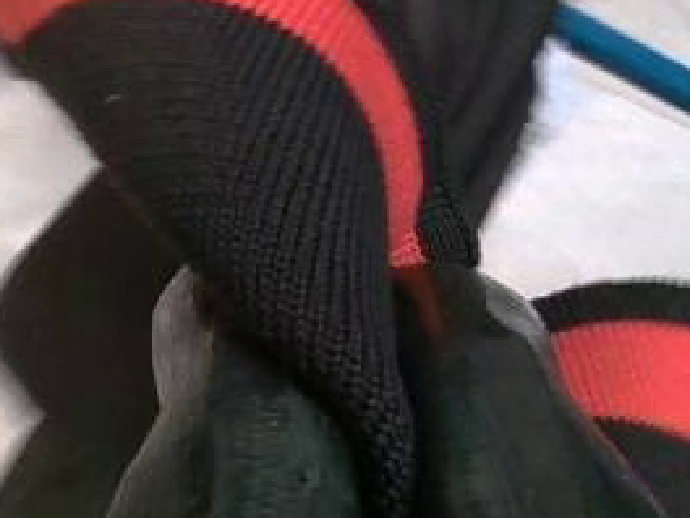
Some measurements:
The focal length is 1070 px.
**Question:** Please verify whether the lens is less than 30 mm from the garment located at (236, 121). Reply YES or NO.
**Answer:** NO.

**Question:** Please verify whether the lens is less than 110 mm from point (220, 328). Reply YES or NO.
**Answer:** YES.

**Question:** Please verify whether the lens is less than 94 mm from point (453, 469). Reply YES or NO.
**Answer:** YES.

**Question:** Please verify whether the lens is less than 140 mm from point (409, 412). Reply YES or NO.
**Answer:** YES.

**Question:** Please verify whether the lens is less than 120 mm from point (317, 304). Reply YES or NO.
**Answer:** YES.

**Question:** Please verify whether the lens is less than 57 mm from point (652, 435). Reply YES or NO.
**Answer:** NO.

